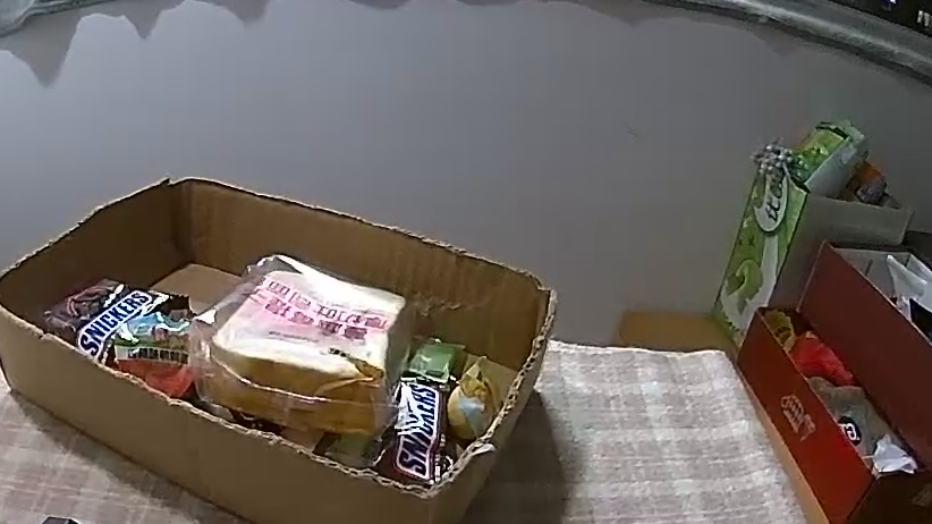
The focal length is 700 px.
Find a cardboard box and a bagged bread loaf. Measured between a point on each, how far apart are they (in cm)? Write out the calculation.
Cardboard box: pixel (194, 236), depth: about 44.7 cm
Bagged bread loaf: pixel (302, 348), depth: about 30.1 cm
Gap across the image: about 11.2 cm
Depth gap = 44.7 - 30.1 = 14.6 cm
Straight-line distance = sqrt(gap across the image^2 + depth gap^2) = sqrt(11.2^2 + 14.6^2) = 18.4 cm
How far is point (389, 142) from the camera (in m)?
0.772
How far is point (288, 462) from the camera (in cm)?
24.7
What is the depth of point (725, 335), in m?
0.872
